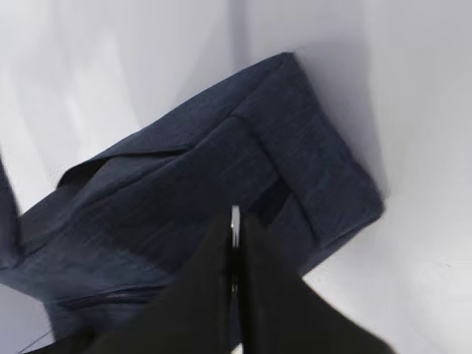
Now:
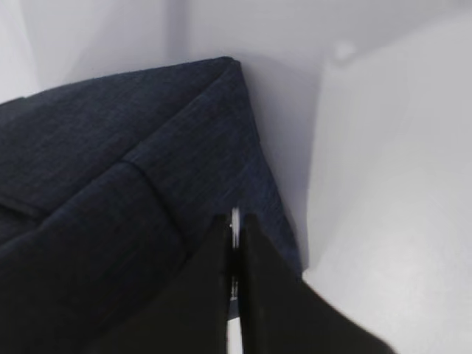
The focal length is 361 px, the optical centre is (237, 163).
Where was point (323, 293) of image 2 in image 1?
[418, 245]
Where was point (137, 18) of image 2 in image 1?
[227, 53]
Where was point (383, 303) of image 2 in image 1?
out of view
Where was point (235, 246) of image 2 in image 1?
on the gripper
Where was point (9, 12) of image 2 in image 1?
[119, 73]
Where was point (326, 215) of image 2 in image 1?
[409, 172]
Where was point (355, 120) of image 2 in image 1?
[420, 86]
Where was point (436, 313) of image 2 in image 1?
out of view
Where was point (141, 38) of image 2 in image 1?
[231, 67]
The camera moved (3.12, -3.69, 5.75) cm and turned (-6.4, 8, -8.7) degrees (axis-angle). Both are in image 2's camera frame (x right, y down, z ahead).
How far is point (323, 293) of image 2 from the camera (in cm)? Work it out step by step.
In image 1: (418, 245)
Lens distortion: small
Without the rotation = (418, 245) rotated by (6.4, -8, 8.7) degrees = (346, 221)
Shift in y = 221 - 293 = -72 px
Pixels from centre = 221 - 163 = 58 px
Depth = (focal length × move down - pixels from centre × move ahead) / shift = (361 × (-3.69) - 58 × 5.75) / (-72) = (-1332.09 - 333.5) / (-72) = -1665.59 / (-72) = 23.1 cm
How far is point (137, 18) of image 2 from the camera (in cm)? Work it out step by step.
In image 1: (227, 53)
Lens distortion: small
Without the rotation = (227, 53) rotated by (6.4, -8, 8.7) degrees = (196, 2)
Shift in x = 196 - 137 = 59 px
Pixels from centre = 196 - 237 = -41 px
Depth = (focal length × move right - pixels from centre × move ahead) / shift = (361 × 3.12 - (-41) × 5.75) / 59 = (1126.32 - (-235.75)) / 59 = 1362.07 / 59 = 23.1 cm
